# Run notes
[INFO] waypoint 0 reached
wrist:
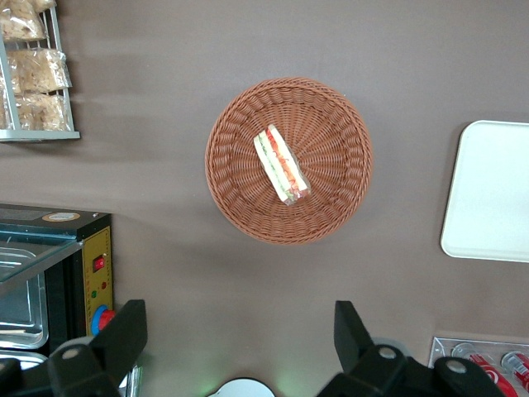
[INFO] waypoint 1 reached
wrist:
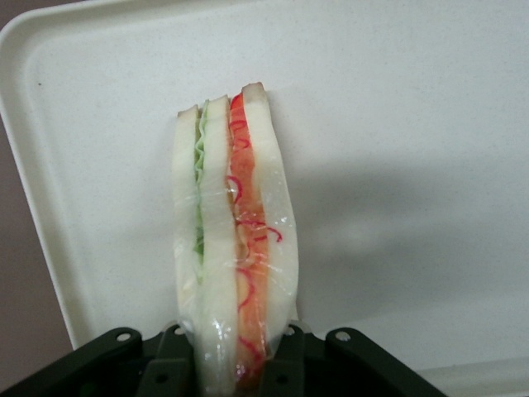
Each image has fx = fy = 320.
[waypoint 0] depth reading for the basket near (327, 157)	59.8 cm
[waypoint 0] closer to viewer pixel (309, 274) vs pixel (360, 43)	Pixel (360, 43)
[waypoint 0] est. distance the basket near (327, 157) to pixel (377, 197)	13.1 cm
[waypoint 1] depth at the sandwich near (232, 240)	11.5 cm
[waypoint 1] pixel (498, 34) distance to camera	17.2 cm
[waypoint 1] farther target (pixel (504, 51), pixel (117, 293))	Pixel (117, 293)
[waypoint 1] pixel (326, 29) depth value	17.2 cm
